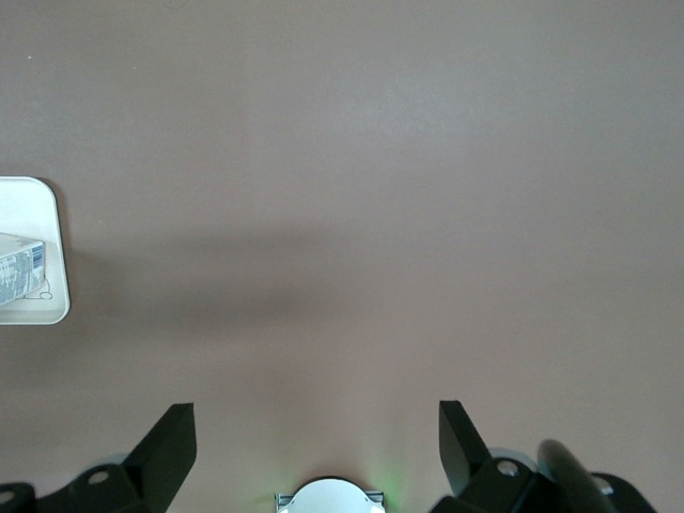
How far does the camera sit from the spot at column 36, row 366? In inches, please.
Roughly 25.6 inches.
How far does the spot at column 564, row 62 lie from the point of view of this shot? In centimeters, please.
56.4 centimeters from the camera.
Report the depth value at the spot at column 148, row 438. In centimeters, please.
I'd estimate 12.3 centimeters.
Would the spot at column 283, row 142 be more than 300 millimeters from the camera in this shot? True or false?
True
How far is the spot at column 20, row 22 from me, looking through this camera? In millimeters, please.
Around 544 millimeters.
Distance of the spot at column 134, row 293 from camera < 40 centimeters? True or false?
False
